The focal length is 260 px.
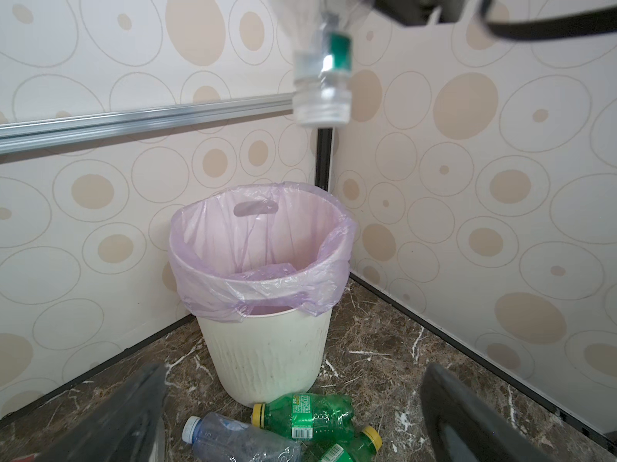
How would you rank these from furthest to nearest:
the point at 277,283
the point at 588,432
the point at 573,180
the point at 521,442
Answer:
1. the point at 588,432
2. the point at 573,180
3. the point at 277,283
4. the point at 521,442

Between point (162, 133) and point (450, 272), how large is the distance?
665 millimetres

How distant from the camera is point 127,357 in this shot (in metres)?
0.519

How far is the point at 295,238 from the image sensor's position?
53.8 centimetres

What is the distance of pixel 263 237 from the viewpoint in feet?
1.786

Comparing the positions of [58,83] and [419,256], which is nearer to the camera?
[58,83]

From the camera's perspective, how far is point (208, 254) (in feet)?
1.560

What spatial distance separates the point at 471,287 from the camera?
591mm

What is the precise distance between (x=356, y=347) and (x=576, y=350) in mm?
385

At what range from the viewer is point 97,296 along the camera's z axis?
485 millimetres

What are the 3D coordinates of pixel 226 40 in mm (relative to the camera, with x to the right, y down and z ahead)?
(-154, -334, 474)

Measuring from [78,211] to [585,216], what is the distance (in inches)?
32.25

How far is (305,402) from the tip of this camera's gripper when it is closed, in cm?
37.8

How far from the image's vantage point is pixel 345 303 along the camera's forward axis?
0.669 meters

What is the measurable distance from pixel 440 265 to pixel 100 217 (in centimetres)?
71.1

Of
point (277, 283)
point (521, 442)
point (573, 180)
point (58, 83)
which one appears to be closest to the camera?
point (521, 442)

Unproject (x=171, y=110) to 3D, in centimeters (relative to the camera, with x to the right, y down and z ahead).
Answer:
(-23.3, -19.1, 42.5)

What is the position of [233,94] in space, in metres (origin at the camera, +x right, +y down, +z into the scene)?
(-0.156, -0.262, 0.522)

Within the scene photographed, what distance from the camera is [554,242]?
467 millimetres

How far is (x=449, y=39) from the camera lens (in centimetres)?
47.6

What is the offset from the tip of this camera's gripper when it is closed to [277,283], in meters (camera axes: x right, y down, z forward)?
(-0.029, 0.004, 0.195)

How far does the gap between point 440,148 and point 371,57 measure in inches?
9.59

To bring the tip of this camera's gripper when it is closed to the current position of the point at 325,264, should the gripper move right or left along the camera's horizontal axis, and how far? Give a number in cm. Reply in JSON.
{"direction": "right", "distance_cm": 2.6}

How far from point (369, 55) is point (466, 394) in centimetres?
65.9

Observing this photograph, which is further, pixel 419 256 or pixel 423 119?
pixel 419 256

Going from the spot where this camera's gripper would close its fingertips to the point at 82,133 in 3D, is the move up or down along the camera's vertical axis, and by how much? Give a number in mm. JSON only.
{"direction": "up", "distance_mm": 184}
